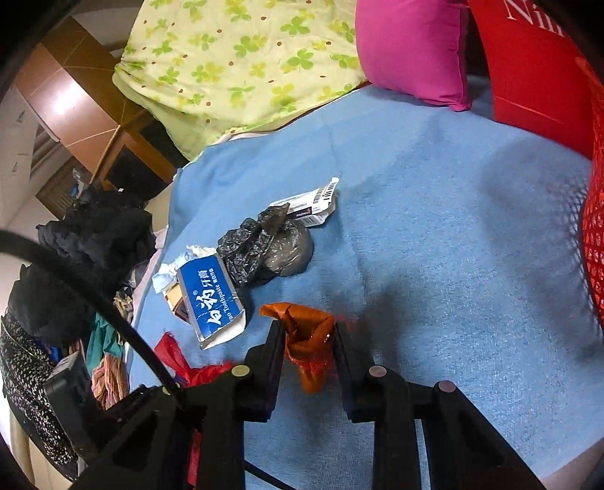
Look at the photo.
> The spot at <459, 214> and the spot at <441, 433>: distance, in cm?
Roughly 17.7cm in a straight line.
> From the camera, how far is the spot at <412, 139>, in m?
Around 0.241m.
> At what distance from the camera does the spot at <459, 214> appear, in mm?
Maybe 164mm.
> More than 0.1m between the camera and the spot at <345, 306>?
Yes.
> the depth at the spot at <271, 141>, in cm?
Roughly 54.4cm from the viewpoint.
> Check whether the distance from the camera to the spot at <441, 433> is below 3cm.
No.
